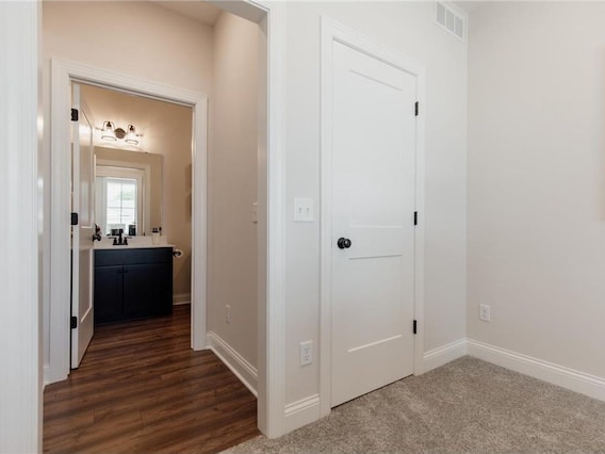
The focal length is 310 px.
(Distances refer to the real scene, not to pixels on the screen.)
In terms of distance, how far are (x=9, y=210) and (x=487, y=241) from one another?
2755 millimetres

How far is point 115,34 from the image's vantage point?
244 centimetres

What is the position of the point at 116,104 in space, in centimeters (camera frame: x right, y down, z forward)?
(-229, -151, 397)

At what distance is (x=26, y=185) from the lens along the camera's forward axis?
1071mm

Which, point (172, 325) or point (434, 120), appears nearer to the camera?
point (434, 120)

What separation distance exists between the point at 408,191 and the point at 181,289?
349cm

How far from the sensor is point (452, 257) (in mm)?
2418

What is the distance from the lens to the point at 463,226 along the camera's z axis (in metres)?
2.51

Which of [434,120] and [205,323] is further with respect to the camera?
[205,323]

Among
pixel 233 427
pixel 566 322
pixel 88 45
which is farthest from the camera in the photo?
pixel 88 45

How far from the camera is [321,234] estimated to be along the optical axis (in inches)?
66.9

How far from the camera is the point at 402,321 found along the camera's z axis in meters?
2.09

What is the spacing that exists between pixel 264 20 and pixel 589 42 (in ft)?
6.61

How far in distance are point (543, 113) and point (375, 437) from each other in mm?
2306

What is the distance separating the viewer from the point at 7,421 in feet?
3.47

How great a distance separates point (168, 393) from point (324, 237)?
140 cm

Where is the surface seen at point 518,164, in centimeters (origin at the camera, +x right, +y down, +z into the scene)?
(158, -46, 221)

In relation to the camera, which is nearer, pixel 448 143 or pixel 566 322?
pixel 566 322

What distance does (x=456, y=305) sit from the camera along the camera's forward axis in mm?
2456

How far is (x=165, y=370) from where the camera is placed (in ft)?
7.61

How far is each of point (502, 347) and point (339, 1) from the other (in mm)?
2610

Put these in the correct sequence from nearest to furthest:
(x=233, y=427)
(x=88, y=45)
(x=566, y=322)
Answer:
(x=233, y=427)
(x=566, y=322)
(x=88, y=45)

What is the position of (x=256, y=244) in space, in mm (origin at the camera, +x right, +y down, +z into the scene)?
(-295, 114, 2037)
